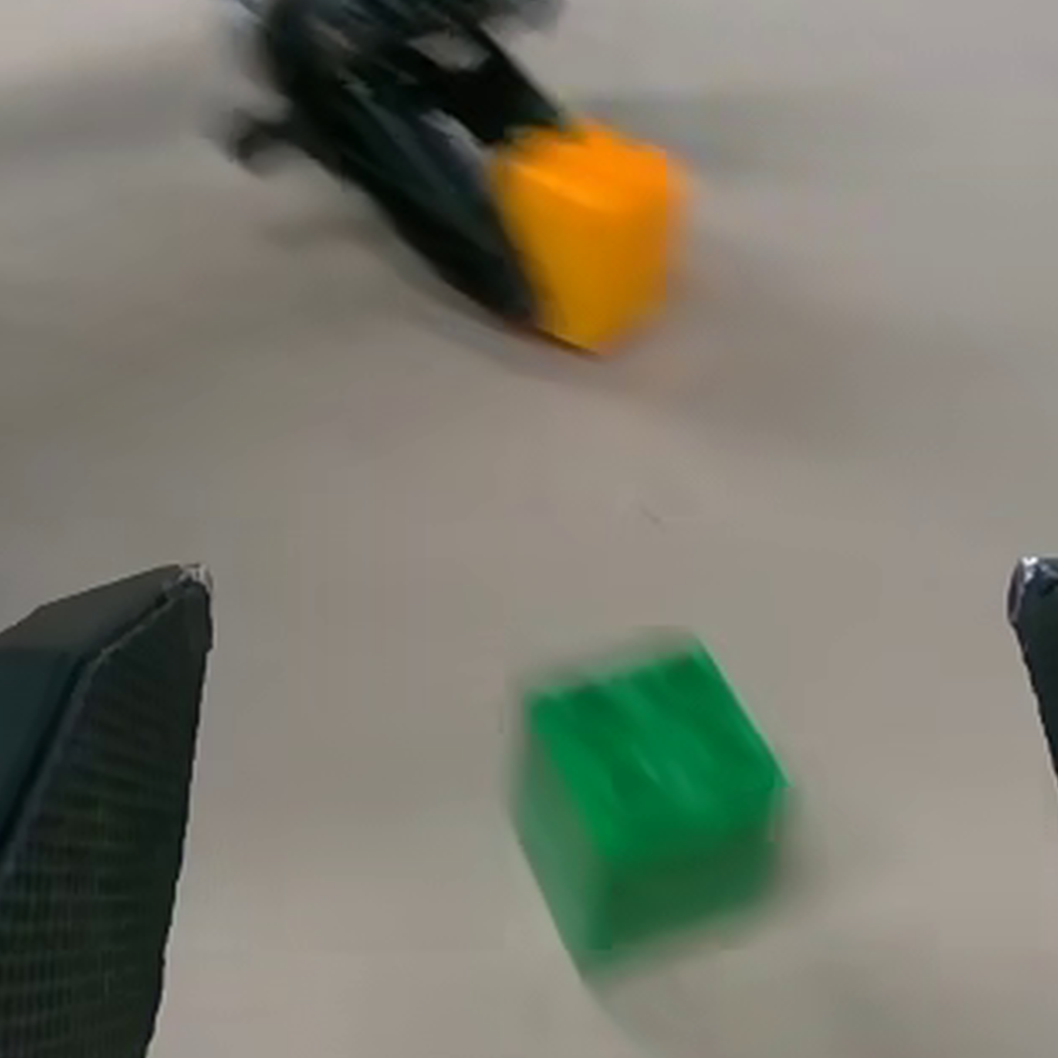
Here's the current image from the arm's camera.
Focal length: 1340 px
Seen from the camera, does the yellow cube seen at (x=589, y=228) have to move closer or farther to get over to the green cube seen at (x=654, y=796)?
Closer

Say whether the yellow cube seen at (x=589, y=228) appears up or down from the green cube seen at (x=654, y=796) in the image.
Up

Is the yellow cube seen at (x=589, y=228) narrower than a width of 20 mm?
Nope

